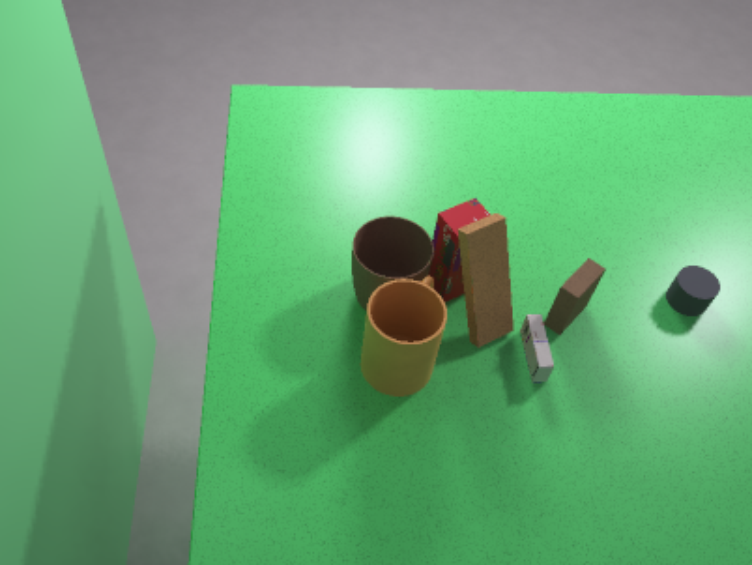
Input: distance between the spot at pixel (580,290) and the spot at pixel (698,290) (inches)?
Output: 6.4
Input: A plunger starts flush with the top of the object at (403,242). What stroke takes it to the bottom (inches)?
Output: 3.3
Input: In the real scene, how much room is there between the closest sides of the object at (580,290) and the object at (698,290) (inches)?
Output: 4.0
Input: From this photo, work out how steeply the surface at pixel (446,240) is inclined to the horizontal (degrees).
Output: 89
